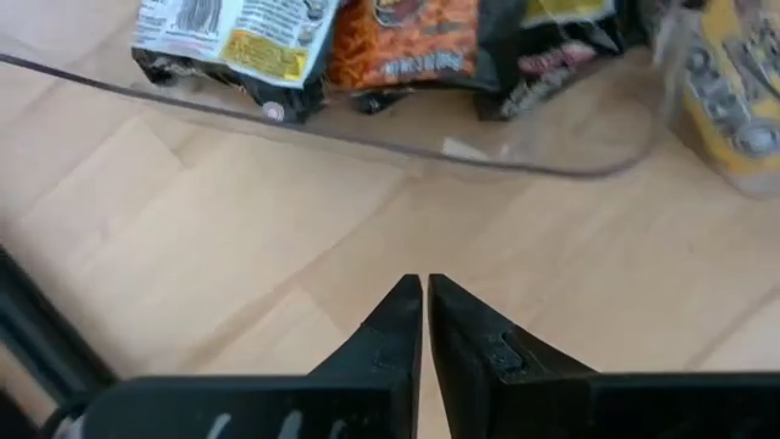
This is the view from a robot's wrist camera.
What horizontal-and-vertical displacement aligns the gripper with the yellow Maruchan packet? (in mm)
right 159 mm, then up 61 mm

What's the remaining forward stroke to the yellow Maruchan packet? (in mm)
113 mm

